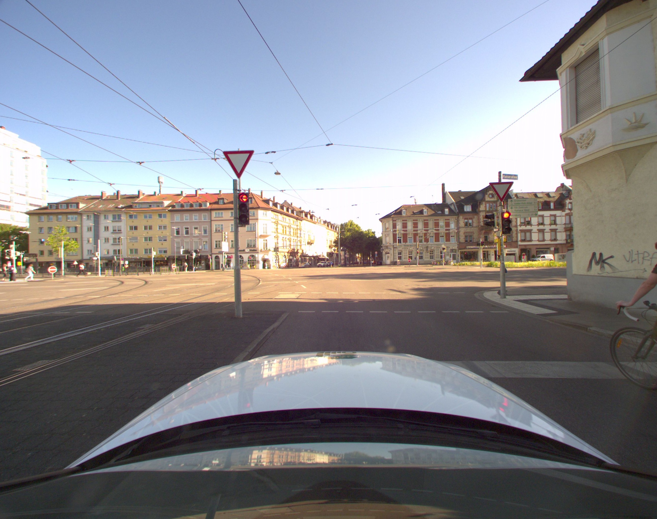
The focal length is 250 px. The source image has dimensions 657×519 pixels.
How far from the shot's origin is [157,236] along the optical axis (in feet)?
192

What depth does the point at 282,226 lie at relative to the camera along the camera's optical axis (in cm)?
6578

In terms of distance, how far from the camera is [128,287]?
49.3 ft

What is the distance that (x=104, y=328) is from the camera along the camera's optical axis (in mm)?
5412

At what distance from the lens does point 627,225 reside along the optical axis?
6.13 metres

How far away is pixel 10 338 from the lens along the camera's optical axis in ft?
15.6

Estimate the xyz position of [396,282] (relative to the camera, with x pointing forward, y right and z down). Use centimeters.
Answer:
(1513, 392, 147)

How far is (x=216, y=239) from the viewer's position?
58.3 metres

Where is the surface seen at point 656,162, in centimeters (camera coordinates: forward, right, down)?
(554, 730, -214)

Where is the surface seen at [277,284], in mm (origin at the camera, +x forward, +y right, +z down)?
(14508, -3258, 1559)

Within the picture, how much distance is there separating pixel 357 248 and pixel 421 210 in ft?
69.3

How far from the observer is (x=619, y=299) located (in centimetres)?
296

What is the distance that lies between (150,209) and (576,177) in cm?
7188

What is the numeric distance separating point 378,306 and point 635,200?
6803 millimetres

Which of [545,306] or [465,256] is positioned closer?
[545,306]

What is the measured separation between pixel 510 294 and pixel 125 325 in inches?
483

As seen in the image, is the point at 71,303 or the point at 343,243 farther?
the point at 343,243

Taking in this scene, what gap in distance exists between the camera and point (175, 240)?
5836 centimetres

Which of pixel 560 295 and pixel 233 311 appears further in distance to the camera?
pixel 560 295

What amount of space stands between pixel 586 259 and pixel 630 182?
219 cm

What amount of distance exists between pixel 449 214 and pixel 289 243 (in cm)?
4172

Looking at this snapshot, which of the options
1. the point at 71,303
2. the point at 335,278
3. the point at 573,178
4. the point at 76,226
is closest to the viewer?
the point at 573,178

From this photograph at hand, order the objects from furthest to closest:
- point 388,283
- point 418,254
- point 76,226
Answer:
point 76,226, point 418,254, point 388,283
